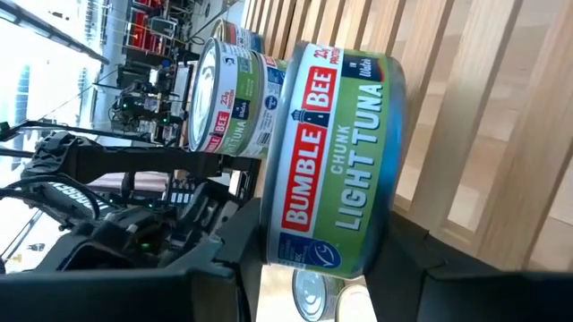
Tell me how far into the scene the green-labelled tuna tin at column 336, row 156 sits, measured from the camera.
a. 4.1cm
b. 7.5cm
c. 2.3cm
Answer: b
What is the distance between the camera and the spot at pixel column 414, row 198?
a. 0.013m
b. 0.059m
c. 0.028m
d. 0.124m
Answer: d
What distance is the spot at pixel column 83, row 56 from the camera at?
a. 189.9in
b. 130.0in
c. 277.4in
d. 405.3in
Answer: b
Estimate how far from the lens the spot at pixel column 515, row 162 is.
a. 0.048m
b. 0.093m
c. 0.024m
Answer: b
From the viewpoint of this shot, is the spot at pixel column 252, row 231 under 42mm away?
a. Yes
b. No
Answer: b
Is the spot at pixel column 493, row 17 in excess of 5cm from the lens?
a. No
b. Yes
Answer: b
